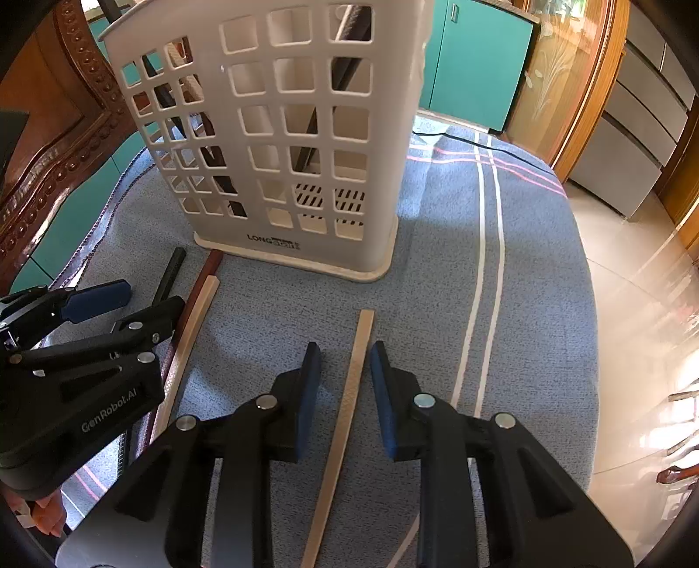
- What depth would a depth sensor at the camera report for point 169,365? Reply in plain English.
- 11.4cm from the camera.
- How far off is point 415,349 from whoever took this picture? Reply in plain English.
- About 12.4cm from the camera.
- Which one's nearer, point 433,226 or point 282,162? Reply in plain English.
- Point 282,162 is the nearer one.
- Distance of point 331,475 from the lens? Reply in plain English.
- Roughly 9.3cm.
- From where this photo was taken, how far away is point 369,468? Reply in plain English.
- About 9.5cm from the camera.
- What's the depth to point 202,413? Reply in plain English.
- The depth is 10.5cm.
